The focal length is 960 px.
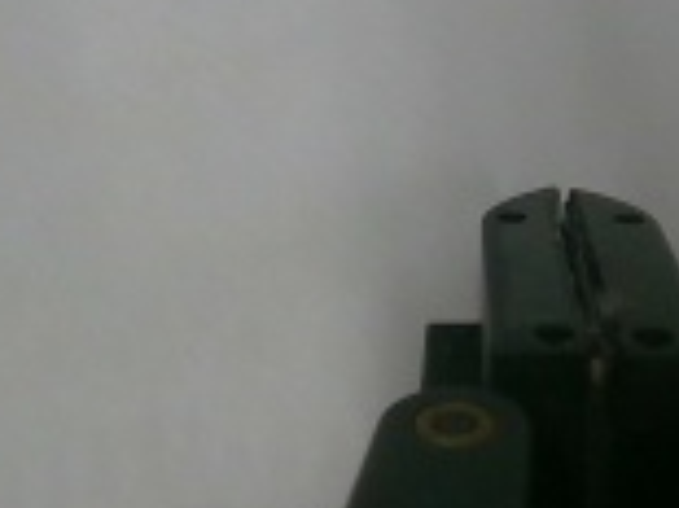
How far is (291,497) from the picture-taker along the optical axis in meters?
0.112

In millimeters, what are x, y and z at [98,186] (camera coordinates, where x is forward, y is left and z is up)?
(116, 28, 8)

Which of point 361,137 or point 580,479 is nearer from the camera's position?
point 580,479

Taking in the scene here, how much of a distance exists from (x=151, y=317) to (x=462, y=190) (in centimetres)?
3.9

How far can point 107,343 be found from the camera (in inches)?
4.49

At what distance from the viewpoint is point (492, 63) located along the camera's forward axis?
11.7cm

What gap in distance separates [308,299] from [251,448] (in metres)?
0.018

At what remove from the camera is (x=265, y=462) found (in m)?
0.112

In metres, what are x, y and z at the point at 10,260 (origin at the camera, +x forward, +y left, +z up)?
(0.115, 0.037, -0.001)

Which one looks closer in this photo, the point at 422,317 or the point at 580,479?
the point at 580,479

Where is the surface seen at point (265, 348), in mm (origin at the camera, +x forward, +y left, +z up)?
(114, 8, -11)

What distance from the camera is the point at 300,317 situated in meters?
0.114

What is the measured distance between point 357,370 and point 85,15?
0.054 m

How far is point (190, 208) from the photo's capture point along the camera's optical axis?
0.116 metres

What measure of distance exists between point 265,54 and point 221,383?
0.040 metres

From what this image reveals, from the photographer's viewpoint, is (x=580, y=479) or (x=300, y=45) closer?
(x=580, y=479)

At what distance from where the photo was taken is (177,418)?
113 mm

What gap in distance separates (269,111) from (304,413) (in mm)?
36

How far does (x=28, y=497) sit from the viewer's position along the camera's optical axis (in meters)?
0.112

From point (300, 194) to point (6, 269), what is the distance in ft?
0.113

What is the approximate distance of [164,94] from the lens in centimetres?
11.7
